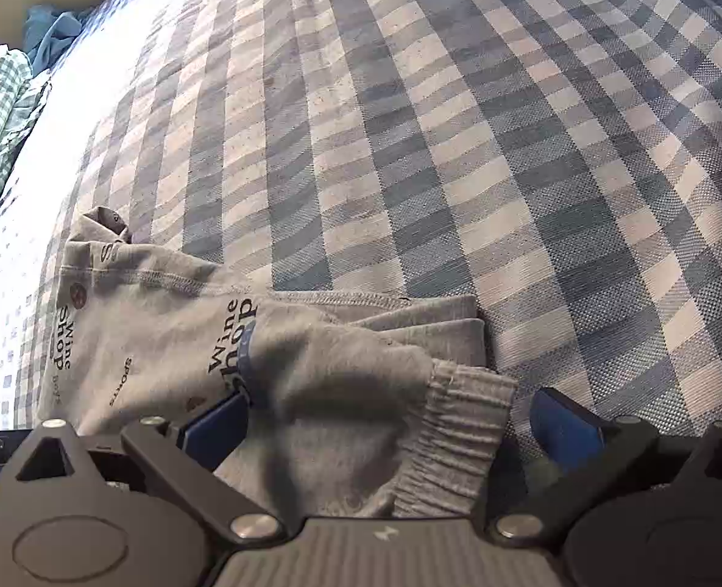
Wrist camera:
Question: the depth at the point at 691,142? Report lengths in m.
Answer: It's 0.141 meters away.

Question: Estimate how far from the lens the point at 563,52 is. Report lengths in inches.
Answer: It's about 7.8 inches away.

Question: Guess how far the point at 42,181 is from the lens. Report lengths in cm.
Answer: I'd estimate 44.7 centimeters.

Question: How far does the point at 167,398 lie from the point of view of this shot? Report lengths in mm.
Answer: 171 millimeters from the camera.

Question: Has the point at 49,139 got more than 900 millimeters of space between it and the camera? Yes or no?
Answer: no

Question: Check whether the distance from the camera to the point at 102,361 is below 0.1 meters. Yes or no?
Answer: no

